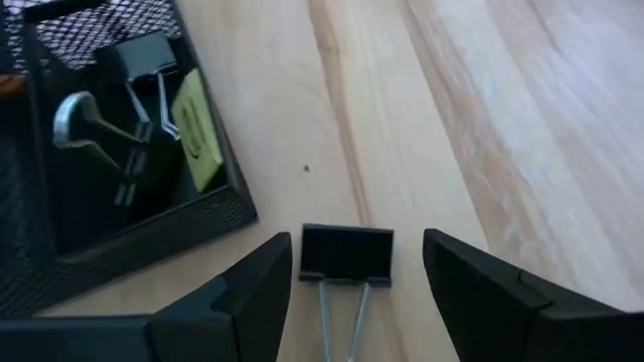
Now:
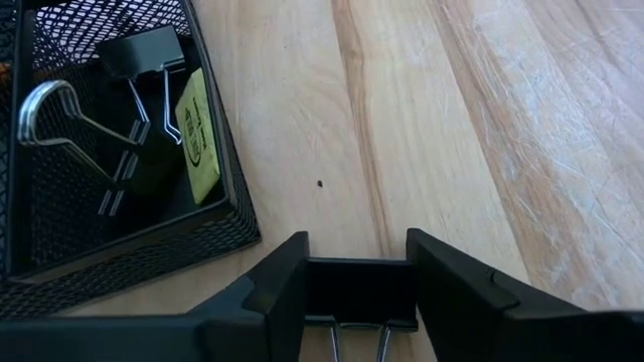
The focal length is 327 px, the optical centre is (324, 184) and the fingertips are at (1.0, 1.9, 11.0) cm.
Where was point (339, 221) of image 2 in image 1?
[325, 200]
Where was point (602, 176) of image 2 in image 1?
[546, 149]
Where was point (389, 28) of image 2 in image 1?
[361, 24]
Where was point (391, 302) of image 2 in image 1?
[371, 263]
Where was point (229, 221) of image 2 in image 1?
[231, 203]
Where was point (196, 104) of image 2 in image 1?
[193, 103]
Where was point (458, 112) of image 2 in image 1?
[424, 99]
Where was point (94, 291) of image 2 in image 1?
[118, 272]
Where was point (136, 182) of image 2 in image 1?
[144, 175]
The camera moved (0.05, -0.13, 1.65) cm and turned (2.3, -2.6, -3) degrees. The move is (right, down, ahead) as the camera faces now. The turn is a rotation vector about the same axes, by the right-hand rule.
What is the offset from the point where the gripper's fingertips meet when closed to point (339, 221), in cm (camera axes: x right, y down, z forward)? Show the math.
Match in image 1: (325, 200)
Lens distortion: small
Without the rotation = (325, 200) rotated by (-2.3, 2.6, 3) degrees = (339, 214)
Shift in y = 214 − 221 = -7 px, too small to triangulate
Depth ≈ 11.4 cm
Right of the camera = (x − centre x) × depth ÷ focal length = (339 − 324) × 11.4 ÷ 327 = 0.5 cm
Down from the camera = (y − centre y) × depth ÷ focal length = (221 − 184) × 11.4 ÷ 327 = 1.3 cm
Offset = (right, down, depth) − fingertips = (0.5, 1.3, 11.4) − (1.0, 1.9, 11.0) = (-0.5, -0.6, 0.4) cm
Would closing now pinch that exact spot? maybe
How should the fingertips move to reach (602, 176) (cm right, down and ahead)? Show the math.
Match in image 1: (546, 149)
Lens distortion: small
Without the rotation = (546, 149) rotated by (-2.3, 2.6, 3) degrees = (569, 174)
Shift in x = 569 − 602 = -33 px
Pixels from centre = 569 − 324 = 245 px
Depth = (focal length × move right − pixels from centre × move ahead) ÷ shift = (327 × 0.05 − 245 × 1.65) ÷ (-33) = (16.35 − 404.25) ÷ (-33) = -387.9 ÷ (-33) = 11.8 cm
Right of the camera ≈ 10.2 cm
Down from the camera ≈ -0.3 cm
Offset = (right, down, depth) − fingertips = (10.2, -0.3, 11.8) − (1.0, 1.9, 11.0) = (9.2, -2.2, 0.8) cm
Would closing now pinch that exact spot? no
